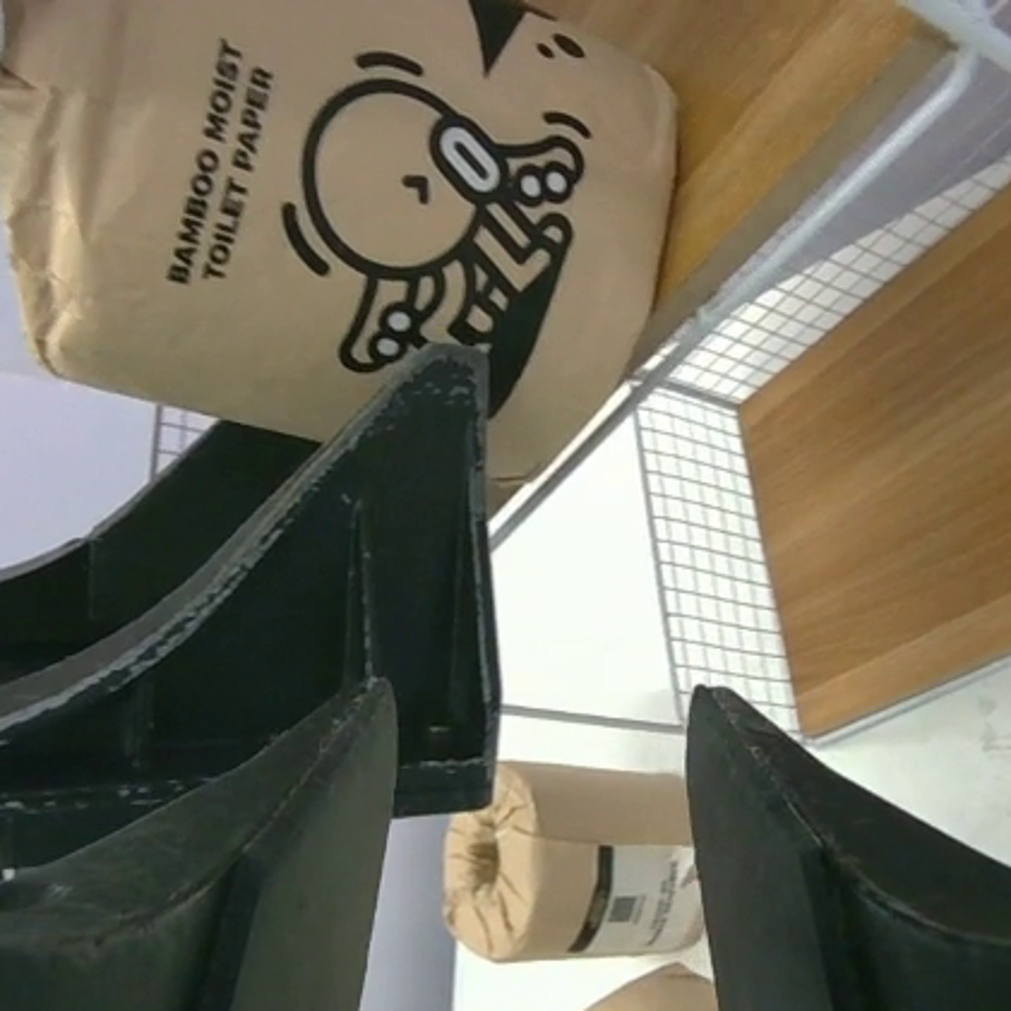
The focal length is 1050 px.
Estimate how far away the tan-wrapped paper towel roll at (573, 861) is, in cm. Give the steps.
Physical size ~ 9.2 cm
Endpoints: (573, 769), (573, 956)
Size in the image = 956 - 769 = 187 px
Distance = focal length * physical size / size in the image = 1050 * 9.2 / 187 = 51.7 cm
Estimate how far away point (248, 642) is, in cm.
18.4
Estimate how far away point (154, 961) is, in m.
0.060
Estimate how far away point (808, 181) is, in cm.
19.2
